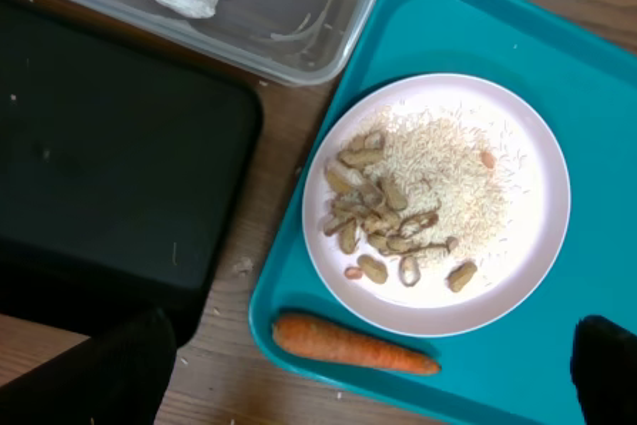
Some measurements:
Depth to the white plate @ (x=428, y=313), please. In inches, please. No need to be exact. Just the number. 13
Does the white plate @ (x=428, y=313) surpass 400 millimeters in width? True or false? False.
